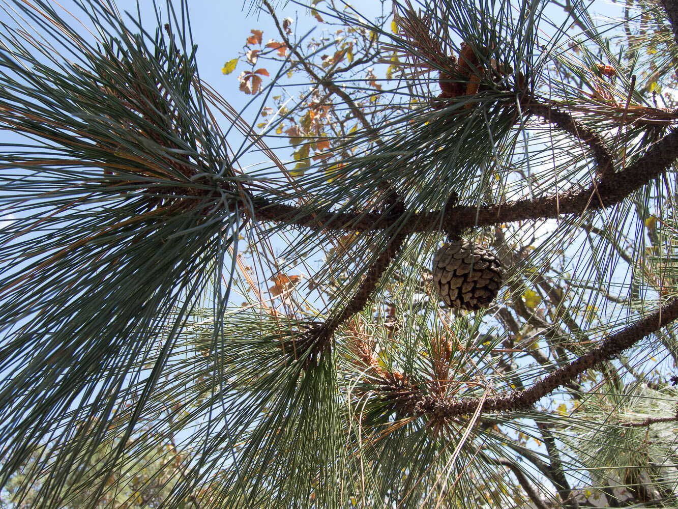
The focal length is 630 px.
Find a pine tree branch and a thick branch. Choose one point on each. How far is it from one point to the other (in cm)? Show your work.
Pine tree branch: pixel (351, 308), depth ≈ 62.8 cm
Thick branch: pixel (576, 133), depth ≈ 54.5 cm
Offset across the image ≈ 25.1 cm
Depth offset = 62.8 − 54.5 = 8.3 cm
Straight-line distance = √(offset across the image² + depth offset²) = √(25.1² + 8.3²) = 26.4 cm
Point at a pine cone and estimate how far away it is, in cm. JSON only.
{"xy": [466, 275], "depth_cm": 58.5}
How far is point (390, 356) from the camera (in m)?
0.794
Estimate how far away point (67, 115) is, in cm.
47.3
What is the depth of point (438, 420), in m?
0.718
